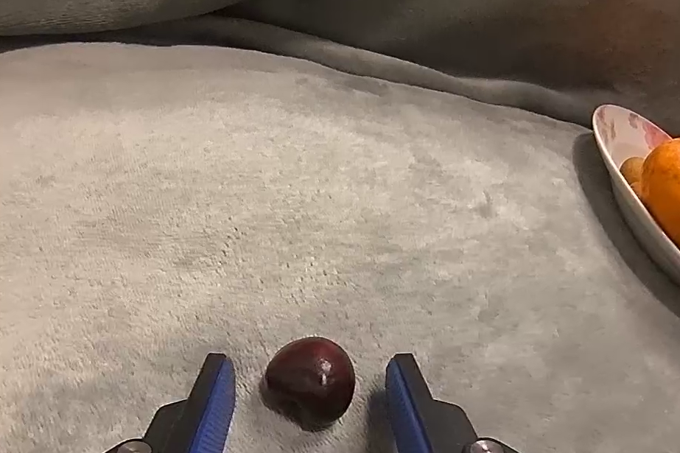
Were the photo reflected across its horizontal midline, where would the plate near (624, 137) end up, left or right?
right

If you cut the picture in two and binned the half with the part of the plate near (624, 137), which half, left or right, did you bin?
right

